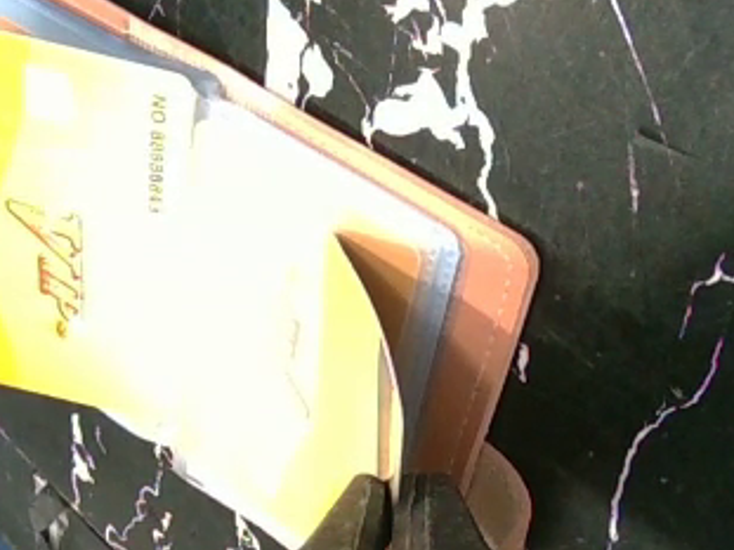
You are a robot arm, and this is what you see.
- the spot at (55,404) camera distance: 29.1 cm
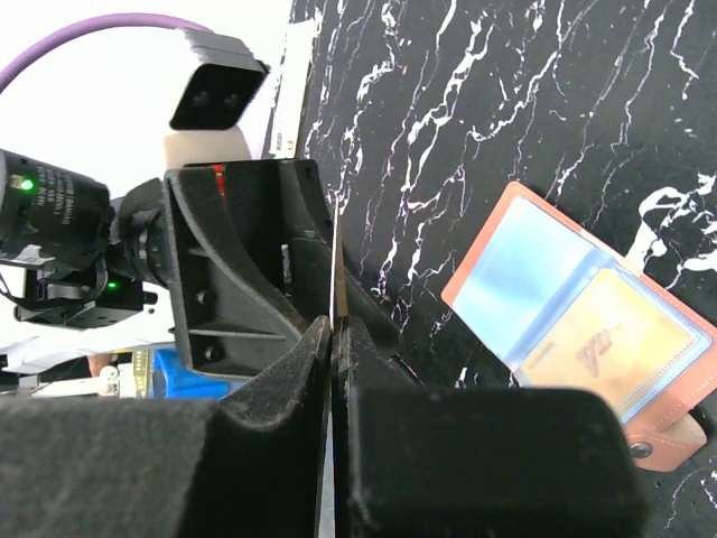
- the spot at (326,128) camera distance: 52.6 cm
